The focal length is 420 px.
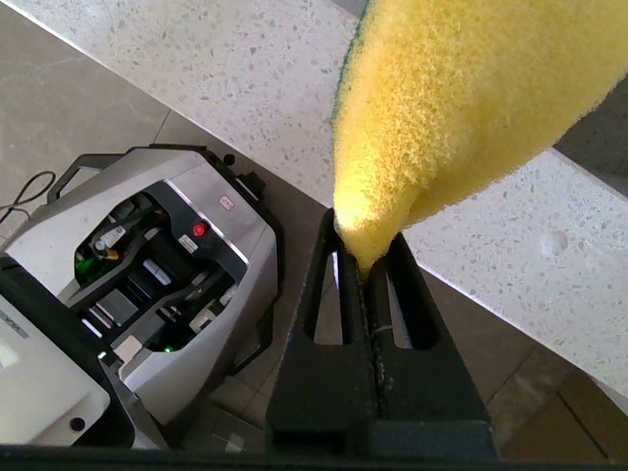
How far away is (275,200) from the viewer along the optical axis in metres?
1.182

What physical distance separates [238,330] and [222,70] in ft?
2.811

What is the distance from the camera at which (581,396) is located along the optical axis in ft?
3.715

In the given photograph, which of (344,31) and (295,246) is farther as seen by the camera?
(295,246)

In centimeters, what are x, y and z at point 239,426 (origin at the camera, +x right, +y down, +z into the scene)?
(-24.1, 61.3, 134.7)

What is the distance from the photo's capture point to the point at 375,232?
0.099 meters

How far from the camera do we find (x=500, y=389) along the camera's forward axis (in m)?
1.263

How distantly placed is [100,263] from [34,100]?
558 mm

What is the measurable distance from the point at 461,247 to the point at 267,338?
2.915ft

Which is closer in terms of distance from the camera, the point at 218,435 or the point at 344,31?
the point at 344,31

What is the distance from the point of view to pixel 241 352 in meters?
1.075

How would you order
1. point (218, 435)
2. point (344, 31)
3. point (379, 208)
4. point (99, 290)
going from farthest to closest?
point (218, 435) → point (99, 290) → point (344, 31) → point (379, 208)

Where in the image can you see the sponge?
(472,98)

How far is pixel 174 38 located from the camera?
248 mm

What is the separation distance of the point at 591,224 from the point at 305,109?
0.190 meters

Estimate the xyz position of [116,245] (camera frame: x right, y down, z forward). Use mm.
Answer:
(-487, 25, 1035)

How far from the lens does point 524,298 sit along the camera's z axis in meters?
0.272

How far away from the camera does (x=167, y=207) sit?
0.964 meters
